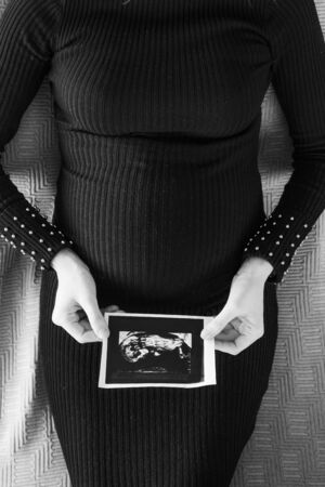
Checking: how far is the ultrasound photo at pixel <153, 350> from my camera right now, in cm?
82.9 cm
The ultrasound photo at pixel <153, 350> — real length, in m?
0.107 m
